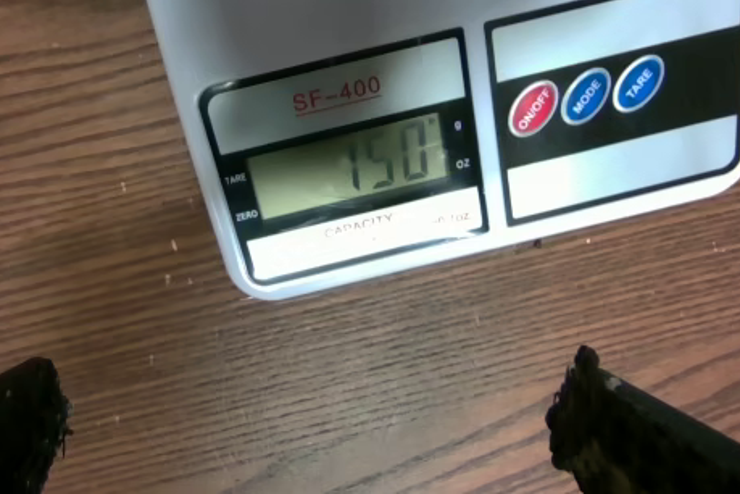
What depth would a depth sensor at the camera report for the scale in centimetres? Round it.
14 centimetres

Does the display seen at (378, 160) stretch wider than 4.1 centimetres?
Nope

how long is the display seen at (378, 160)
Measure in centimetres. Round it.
5 centimetres

